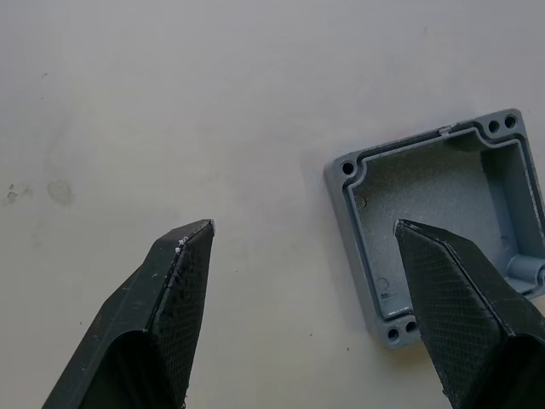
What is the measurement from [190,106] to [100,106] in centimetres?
3.6

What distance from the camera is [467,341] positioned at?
0.064 meters

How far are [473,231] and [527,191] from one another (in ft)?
0.080

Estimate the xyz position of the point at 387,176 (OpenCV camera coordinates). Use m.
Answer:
(0.047, -0.011, 0.138)

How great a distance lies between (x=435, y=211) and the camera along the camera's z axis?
13.9 cm

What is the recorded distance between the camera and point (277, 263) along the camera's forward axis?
0.455 feet

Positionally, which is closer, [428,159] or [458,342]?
[458,342]

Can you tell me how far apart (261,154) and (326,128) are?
0.030m

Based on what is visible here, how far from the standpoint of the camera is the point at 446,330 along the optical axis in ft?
0.232

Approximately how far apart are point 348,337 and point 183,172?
9.6 centimetres

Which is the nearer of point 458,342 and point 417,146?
point 458,342

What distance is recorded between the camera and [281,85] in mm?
139

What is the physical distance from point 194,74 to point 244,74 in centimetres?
2.0

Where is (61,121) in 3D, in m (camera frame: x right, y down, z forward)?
(-0.085, -0.033, 0.134)

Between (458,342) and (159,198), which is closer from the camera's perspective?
(458,342)

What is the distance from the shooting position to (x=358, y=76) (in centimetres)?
14.2

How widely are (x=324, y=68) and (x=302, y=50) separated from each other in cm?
1.2

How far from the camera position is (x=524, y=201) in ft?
0.434

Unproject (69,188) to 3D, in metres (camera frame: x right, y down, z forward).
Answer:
(-0.082, -0.006, 0.134)

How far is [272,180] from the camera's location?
0.140 metres

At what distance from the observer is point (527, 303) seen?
0.207 ft
